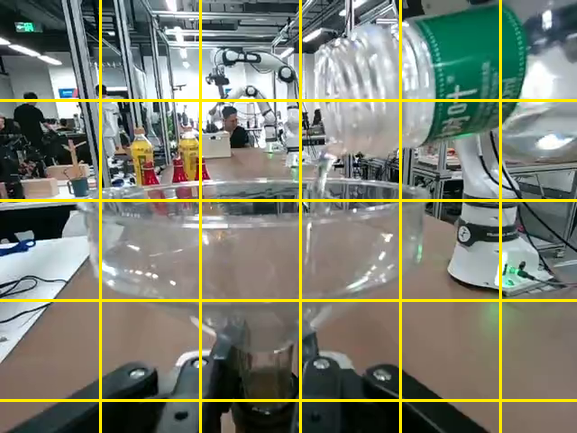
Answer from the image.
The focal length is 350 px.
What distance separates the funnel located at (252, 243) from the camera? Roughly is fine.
9 cm.

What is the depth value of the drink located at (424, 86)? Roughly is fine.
17 cm.

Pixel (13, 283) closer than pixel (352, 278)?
No.

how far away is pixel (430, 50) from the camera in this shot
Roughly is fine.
17 cm.

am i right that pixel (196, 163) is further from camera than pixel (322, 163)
Yes.

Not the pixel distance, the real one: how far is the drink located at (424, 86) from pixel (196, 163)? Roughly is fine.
99 cm.

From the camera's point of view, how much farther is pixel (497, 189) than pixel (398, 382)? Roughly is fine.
63 cm.

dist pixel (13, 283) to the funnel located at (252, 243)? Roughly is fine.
107 cm.

